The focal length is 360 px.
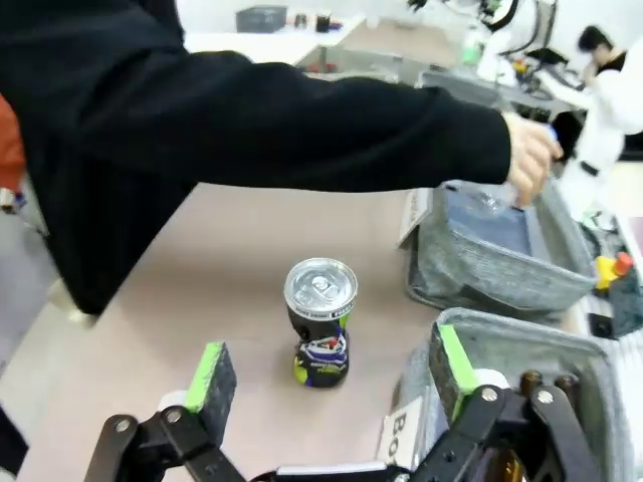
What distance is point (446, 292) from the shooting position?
400 millimetres

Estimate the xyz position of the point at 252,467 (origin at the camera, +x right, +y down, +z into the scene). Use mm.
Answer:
(-61, 194, 275)

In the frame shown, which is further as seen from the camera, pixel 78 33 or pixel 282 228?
pixel 282 228

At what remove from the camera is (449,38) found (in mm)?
2032

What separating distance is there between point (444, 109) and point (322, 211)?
0.902ft

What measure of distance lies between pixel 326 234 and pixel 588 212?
723 millimetres

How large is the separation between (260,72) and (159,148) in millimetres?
103

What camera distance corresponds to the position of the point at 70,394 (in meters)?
0.292

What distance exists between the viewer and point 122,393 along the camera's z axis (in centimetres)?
30.6

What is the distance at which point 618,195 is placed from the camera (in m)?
0.791

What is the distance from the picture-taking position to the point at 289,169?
29.6cm

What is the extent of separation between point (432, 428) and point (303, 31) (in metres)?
1.994

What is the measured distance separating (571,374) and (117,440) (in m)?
0.439

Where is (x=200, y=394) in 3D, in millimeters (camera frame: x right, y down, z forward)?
(-38, 46, 102)

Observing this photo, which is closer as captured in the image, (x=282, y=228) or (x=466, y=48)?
(x=282, y=228)

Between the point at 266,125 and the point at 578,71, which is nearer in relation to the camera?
the point at 266,125

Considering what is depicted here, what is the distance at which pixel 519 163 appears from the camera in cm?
31.7

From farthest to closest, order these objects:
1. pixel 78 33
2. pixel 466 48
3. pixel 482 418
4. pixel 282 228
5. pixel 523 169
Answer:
1. pixel 466 48
2. pixel 282 228
3. pixel 523 169
4. pixel 78 33
5. pixel 482 418

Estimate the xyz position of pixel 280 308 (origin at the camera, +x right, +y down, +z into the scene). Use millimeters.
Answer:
(-46, 70, 403)

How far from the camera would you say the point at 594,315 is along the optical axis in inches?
23.01

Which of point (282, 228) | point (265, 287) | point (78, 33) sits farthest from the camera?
point (282, 228)

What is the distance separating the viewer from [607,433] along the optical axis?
0.247 m

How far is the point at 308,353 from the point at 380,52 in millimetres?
1618
